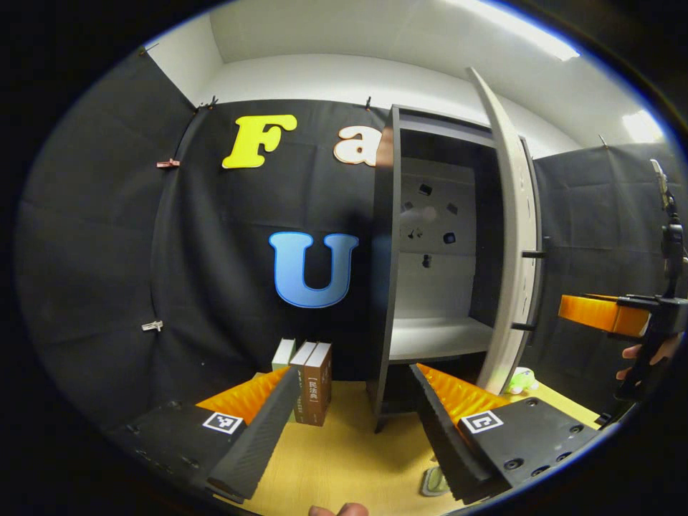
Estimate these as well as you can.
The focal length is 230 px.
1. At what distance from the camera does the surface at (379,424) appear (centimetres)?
48.5 cm
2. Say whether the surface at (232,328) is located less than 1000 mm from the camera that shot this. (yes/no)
yes
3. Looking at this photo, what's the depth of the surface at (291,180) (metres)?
0.825 m
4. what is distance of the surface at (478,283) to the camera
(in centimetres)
70.6 cm
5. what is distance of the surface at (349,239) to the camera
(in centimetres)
86.2 cm
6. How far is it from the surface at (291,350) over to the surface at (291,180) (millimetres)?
675 mm
